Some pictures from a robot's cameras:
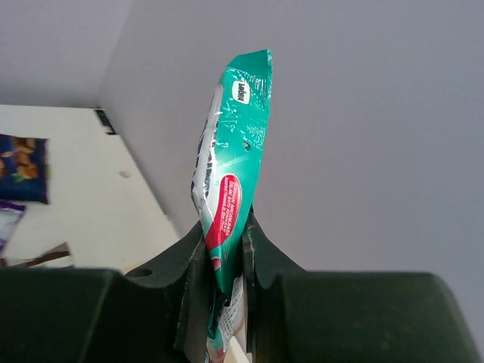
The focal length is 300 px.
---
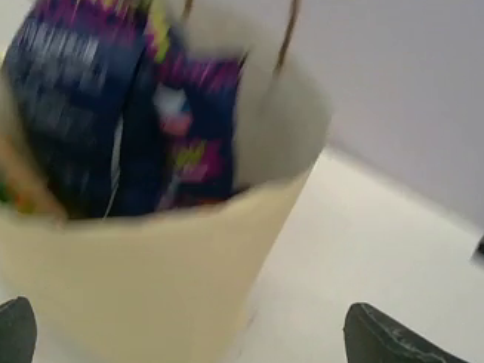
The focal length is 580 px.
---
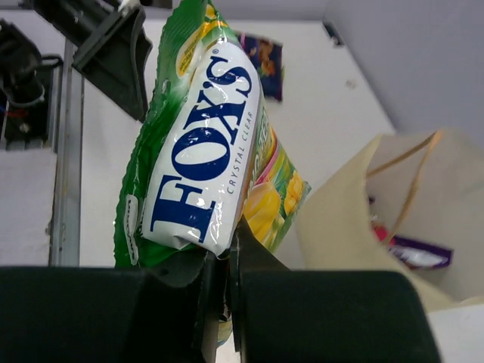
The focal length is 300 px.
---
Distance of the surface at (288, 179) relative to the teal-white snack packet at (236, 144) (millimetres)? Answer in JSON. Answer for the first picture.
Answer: {"estimate_mm": 481}
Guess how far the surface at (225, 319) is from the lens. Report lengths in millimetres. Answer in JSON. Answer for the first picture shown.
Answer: {"estimate_mm": 121}
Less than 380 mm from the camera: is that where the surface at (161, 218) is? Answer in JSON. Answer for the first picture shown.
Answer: {"estimate": false}
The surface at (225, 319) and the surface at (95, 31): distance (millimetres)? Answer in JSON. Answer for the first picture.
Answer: {"estimate_mm": 909}
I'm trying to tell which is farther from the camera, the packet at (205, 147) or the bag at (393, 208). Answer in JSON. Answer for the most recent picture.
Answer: {"estimate": "bag"}
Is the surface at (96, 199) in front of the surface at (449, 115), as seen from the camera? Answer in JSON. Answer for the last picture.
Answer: {"estimate": true}
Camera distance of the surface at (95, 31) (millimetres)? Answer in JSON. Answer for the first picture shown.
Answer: {"estimate_mm": 792}
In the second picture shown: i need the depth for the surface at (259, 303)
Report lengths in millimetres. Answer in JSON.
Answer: {"estimate_mm": 561}
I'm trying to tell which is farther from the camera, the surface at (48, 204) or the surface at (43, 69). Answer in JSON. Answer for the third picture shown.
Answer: {"estimate": "surface at (43, 69)"}
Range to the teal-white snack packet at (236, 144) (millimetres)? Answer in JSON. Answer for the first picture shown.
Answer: {"estimate_mm": 128}
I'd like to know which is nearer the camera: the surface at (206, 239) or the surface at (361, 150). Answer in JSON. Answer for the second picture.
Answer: {"estimate": "surface at (206, 239)"}
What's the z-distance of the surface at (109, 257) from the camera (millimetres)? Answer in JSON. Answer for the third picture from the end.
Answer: {"estimate_mm": 676}
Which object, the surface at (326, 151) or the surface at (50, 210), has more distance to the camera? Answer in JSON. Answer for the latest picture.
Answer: {"estimate": "surface at (326, 151)"}
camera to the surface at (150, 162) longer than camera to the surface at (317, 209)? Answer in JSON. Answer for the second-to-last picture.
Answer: {"estimate": false}
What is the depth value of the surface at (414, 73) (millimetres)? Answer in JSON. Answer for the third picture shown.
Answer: {"estimate_mm": 662}
